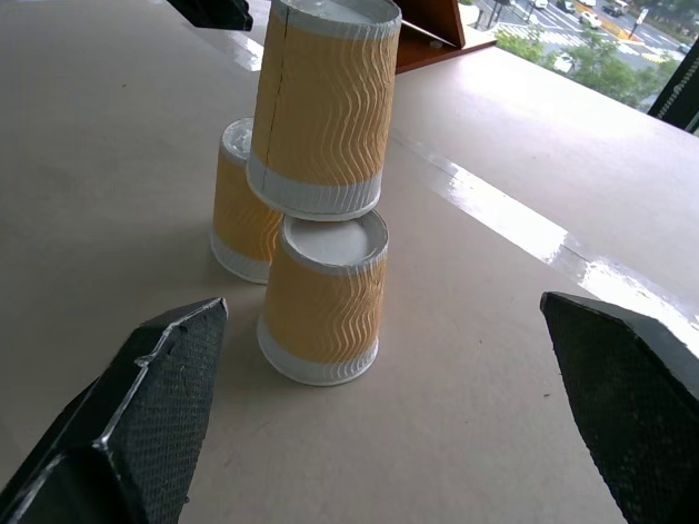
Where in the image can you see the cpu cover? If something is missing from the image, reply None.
None

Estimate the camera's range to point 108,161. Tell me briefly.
Somewhere near 0.350 metres.

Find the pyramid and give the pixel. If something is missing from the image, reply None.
323,100

